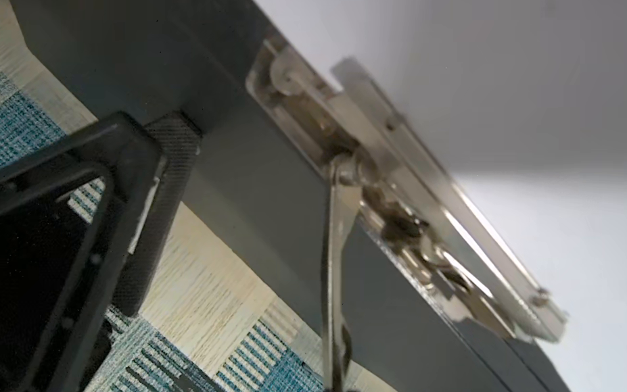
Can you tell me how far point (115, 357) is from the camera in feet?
2.210

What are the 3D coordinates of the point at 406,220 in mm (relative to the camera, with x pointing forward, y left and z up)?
(107, -22, -5)

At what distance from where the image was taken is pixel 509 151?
0.232 feet

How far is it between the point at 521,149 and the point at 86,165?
10.8 centimetres

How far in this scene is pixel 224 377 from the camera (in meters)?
0.730

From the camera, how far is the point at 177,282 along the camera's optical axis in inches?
27.87

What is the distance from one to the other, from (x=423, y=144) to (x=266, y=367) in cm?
72.6

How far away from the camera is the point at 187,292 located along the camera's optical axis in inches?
28.07

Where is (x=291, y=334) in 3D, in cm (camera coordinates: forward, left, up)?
(77.3, 3.3, -21.1)

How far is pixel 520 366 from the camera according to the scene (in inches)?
5.27

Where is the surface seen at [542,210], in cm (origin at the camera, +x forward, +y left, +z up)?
(7.7, -3.9, -0.2)

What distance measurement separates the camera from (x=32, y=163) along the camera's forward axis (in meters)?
0.123

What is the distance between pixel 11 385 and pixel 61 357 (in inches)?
0.49

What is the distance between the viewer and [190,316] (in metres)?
0.713

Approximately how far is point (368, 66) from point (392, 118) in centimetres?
1.2

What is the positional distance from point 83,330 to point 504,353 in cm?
11.6

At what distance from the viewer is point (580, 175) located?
63 mm
